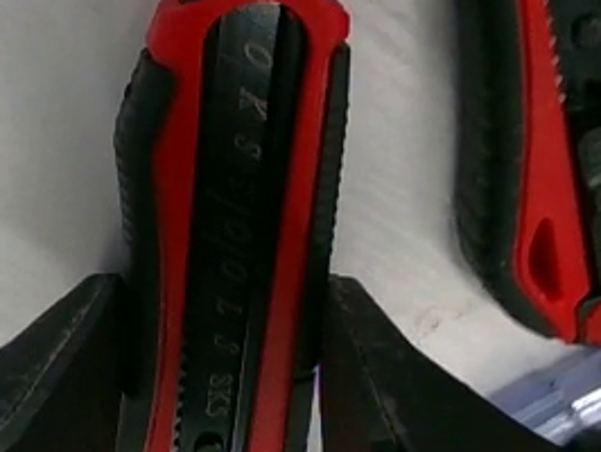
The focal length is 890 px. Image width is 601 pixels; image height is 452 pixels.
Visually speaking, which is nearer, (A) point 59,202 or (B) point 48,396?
(B) point 48,396

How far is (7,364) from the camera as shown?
100 millimetres

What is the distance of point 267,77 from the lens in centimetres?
12.1

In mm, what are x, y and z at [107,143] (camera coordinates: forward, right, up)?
(134, -30, 13)

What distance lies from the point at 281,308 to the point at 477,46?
0.049m

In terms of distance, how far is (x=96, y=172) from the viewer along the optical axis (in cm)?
13.6

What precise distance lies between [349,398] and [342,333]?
0.026 meters

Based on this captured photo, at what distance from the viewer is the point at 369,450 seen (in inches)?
3.12

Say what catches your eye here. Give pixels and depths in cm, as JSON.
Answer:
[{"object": "red-black utility knife", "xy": [224, 322], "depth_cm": 13.7}]

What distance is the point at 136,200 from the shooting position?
0.125m

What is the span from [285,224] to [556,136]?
0.138ft

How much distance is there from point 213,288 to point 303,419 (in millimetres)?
30

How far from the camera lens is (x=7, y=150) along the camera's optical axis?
131 mm

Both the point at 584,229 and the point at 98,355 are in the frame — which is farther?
the point at 584,229

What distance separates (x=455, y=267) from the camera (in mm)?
160

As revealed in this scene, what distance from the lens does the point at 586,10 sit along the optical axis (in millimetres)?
126

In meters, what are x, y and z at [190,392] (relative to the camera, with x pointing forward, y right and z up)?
(0.141, -0.018, -0.026)

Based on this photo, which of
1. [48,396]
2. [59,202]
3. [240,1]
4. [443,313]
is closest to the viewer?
[48,396]
